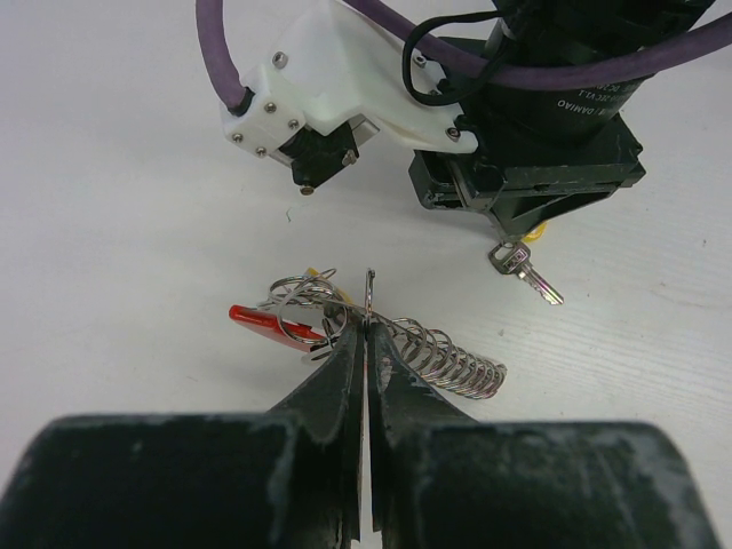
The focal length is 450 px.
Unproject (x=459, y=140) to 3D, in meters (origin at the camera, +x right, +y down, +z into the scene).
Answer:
(0.031, -0.048, 0.159)

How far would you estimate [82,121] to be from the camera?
34.9 centimetres

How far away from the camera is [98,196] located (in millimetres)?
326

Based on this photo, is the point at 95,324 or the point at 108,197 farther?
the point at 108,197

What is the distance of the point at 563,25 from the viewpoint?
13.5 centimetres

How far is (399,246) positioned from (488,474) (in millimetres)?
264

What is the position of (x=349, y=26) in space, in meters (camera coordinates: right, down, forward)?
(-0.008, -0.081, 0.146)

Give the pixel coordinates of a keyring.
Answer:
(429, 351)

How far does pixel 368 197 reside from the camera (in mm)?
306

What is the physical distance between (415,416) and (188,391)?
24.0cm

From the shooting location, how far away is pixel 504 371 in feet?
0.857

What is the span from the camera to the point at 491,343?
0.268 m

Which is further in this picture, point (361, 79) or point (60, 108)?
point (60, 108)

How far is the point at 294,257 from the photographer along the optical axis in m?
0.297

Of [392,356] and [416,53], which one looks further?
[416,53]

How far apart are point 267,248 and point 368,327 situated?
18.0 cm

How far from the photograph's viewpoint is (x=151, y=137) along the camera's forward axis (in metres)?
0.338

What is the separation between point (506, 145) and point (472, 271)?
128mm
